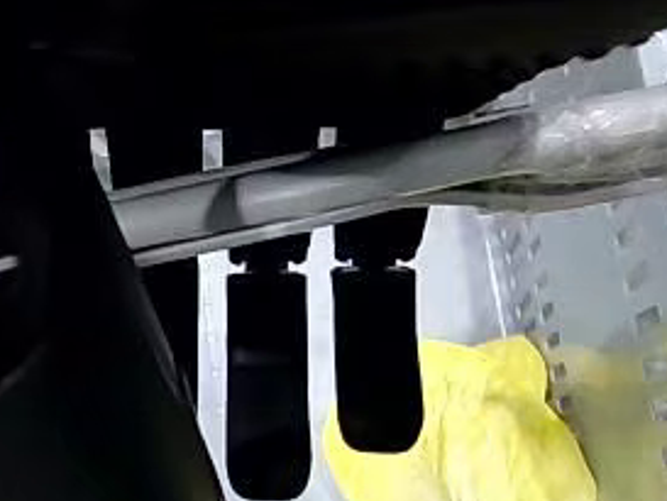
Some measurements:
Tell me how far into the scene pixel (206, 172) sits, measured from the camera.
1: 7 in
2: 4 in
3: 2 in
2
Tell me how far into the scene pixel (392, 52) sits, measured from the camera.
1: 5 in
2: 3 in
2
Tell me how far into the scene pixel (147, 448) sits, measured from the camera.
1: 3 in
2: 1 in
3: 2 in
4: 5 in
1
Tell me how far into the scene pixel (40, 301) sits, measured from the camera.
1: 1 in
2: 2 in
2
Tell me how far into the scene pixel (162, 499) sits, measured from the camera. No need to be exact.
3 in
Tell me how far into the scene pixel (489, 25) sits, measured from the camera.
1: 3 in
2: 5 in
1
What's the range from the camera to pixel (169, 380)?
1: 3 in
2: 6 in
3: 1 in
1
